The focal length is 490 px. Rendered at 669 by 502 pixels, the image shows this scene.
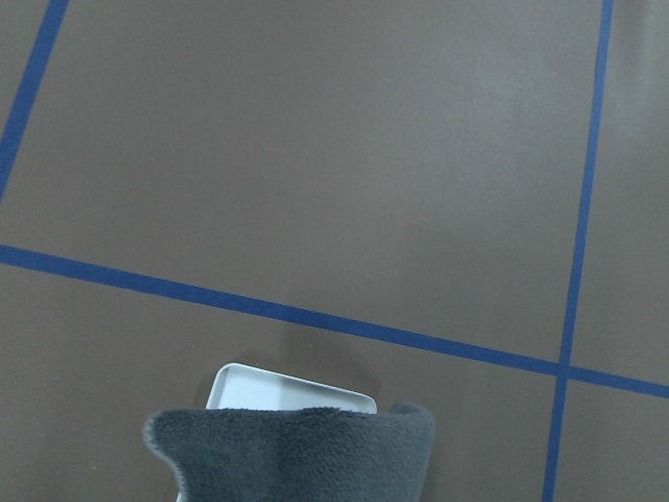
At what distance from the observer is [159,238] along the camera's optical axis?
29.3 cm

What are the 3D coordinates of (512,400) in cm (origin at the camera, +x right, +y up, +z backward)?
(13.0, -10.7, -35.6)

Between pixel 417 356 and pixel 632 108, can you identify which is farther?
pixel 632 108

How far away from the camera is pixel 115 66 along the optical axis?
0.295m

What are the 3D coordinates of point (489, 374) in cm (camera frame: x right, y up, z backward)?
(11.2, -8.8, -35.2)

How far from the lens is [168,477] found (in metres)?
0.282

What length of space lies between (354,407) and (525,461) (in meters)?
0.141

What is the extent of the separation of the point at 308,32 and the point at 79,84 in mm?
151

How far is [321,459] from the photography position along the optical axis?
7.54 inches

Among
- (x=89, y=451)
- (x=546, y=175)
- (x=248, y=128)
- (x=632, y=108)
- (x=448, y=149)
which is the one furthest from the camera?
(x=632, y=108)

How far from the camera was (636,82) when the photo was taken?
1.397 ft

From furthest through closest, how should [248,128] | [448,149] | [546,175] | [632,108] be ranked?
[632,108]
[546,175]
[448,149]
[248,128]

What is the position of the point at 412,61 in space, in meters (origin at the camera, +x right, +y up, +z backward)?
(0.057, 0.142, -0.359)

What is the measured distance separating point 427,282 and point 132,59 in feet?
0.788

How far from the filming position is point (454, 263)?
0.352 metres

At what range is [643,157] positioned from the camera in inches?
16.52

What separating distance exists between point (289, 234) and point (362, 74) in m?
0.128

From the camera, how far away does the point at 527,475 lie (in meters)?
0.353

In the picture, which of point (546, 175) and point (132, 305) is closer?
point (132, 305)

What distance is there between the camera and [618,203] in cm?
40.6

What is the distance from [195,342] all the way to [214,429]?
0.312 feet

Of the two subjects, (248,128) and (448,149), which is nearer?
(248,128)

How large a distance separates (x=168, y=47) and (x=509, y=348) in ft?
1.024
